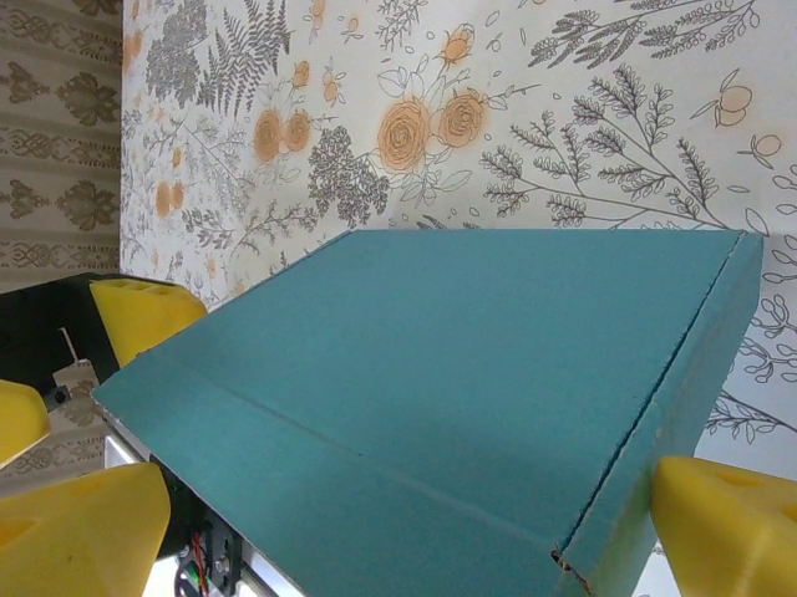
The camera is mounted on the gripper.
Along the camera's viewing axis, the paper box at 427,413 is 0.117 m out.
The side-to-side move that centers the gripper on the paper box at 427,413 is 0.005 m right.
